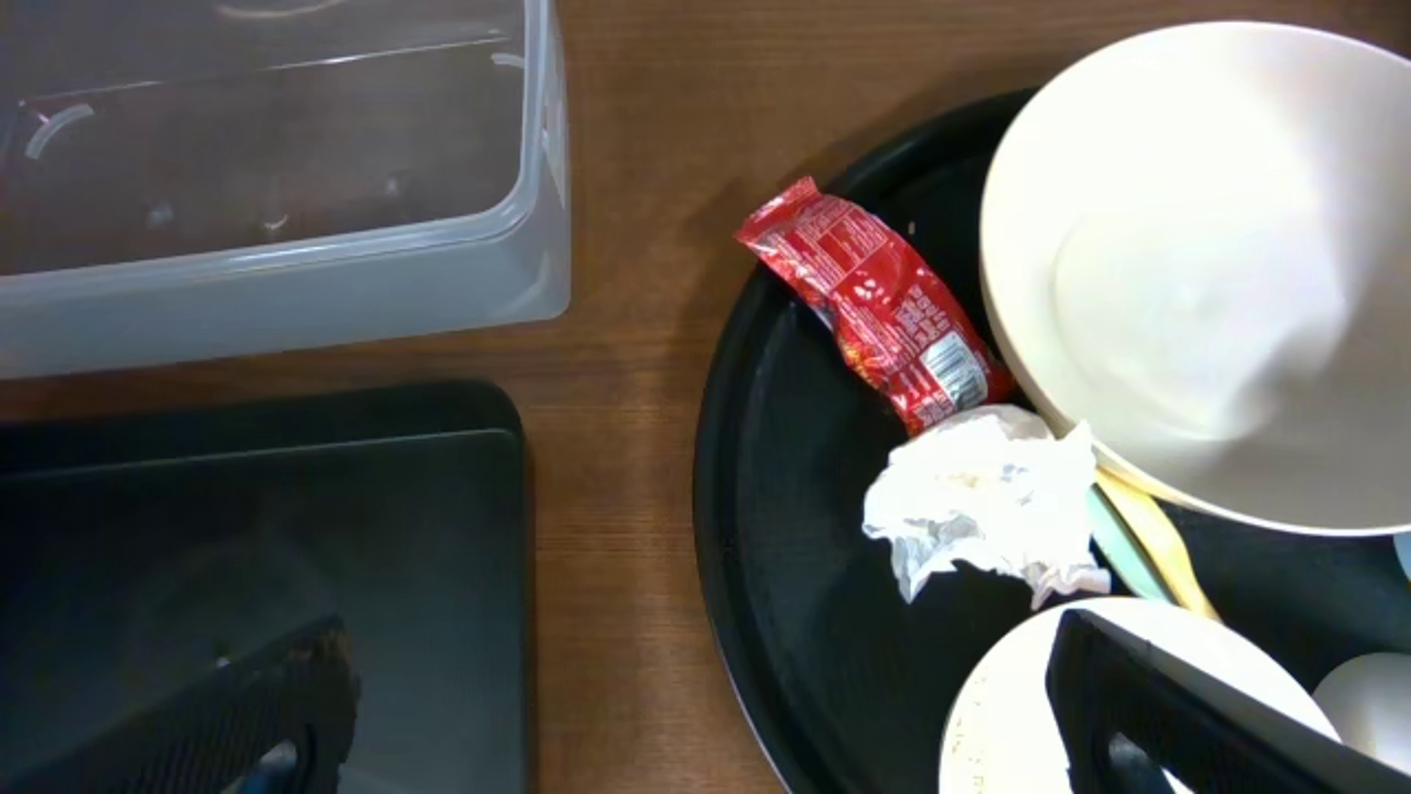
Let me know whether the red sachet wrapper exceeds 100 millimetres in width.
A: No
B: Yes
A
Give me a length estimate for the red sachet wrapper.
A: 76 millimetres
B: 113 millimetres
C: 51 millimetres
D: 167 millimetres
B
Give me the depth of the white tissue.
A: 176 millimetres
B: 249 millimetres
B
